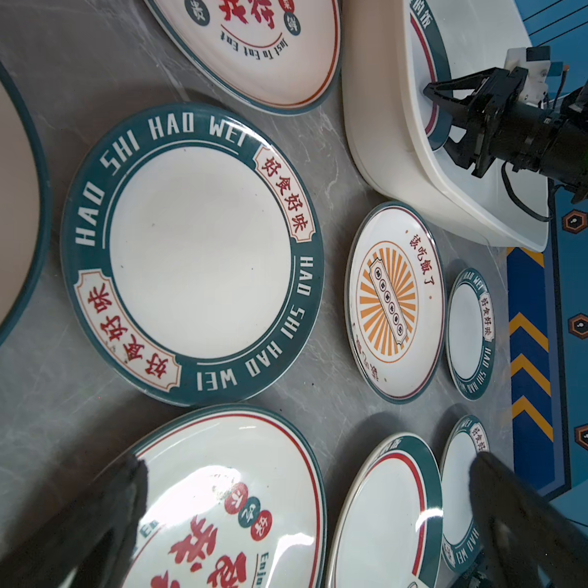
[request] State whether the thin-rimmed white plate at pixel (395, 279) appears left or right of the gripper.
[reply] right
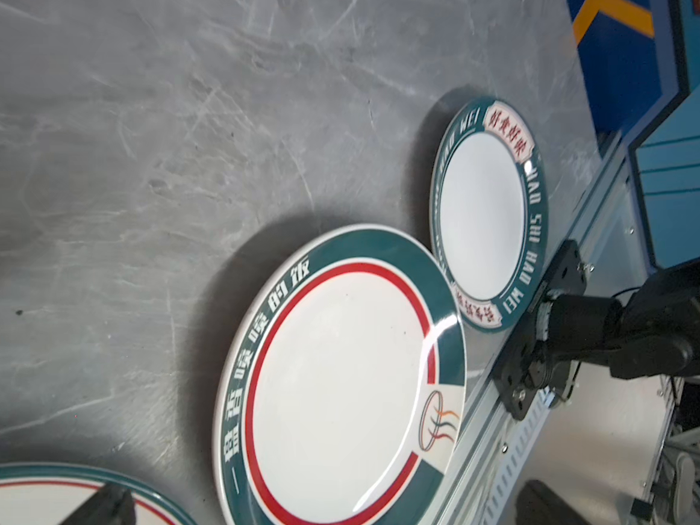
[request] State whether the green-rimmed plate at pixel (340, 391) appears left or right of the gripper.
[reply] right
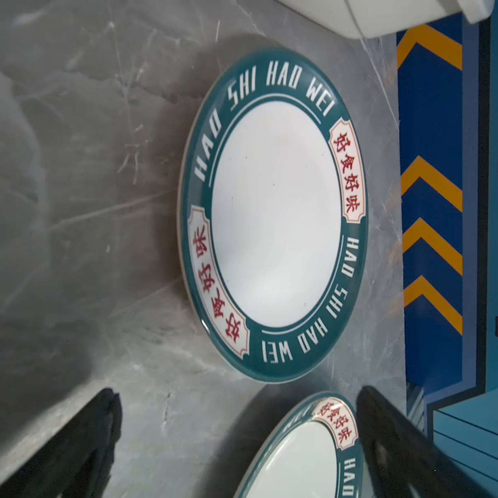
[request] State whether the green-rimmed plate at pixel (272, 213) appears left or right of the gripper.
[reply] right
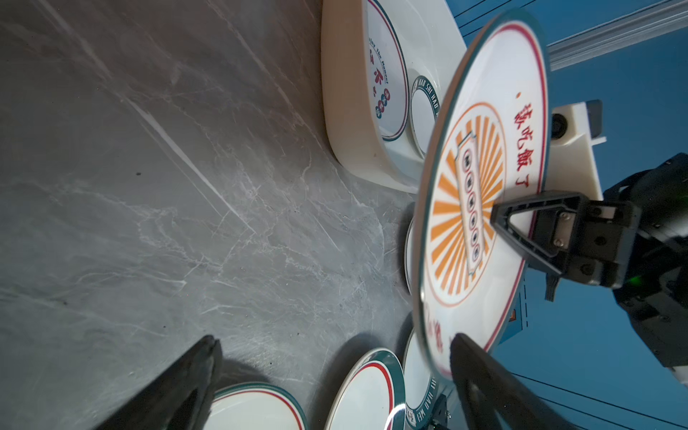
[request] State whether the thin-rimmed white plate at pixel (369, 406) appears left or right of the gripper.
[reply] right
